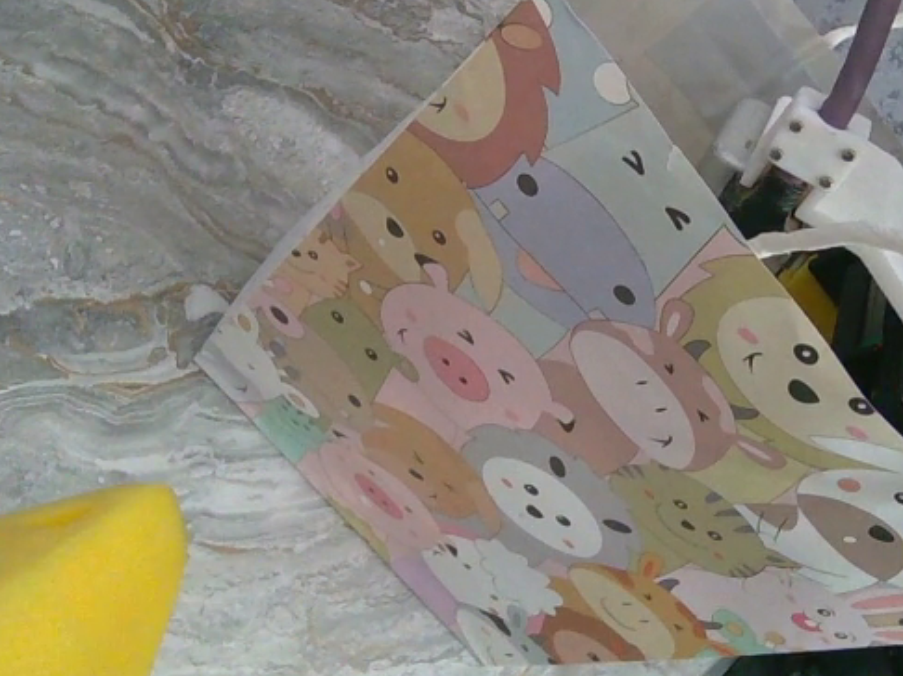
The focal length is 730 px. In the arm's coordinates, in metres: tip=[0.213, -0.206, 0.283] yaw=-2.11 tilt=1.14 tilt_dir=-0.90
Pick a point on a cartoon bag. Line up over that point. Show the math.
Cartoon bag: pixel (519, 348)
Where the gripper would land: (113, 648)
Offset right in the image ~ 0.054 m
Offset up in the image ~ 0.071 m
Image right, in the arm's axes = (cos(yaw), sin(yaw)) = (cos(-2.11), sin(-2.11)) = (-0.513, -0.858)
Image up, in the arm's axes = (-sin(yaw), cos(yaw)) = (0.858, -0.513)
Move = offset right * image right + offset up * image up = 0.054 * (-0.513, -0.858) + 0.071 * (0.858, -0.513) = (0.033, -0.083) m
New position = tip + move = (0.213, -0.206) + (0.033, -0.083) = (0.246, -0.289) m
Distance to move = sqrt(0.033**2 + (-0.083)**2) = 0.089 m
Lined up already (within 0.02 m)? 0.089 >= 0.02, so no
